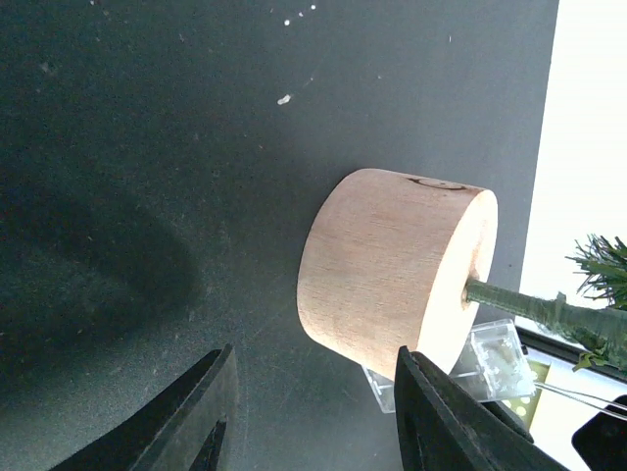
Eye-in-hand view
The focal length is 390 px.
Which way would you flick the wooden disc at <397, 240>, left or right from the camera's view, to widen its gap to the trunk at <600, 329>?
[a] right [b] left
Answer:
[b] left
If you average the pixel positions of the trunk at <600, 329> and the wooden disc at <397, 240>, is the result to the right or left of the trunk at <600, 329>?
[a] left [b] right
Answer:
[a] left
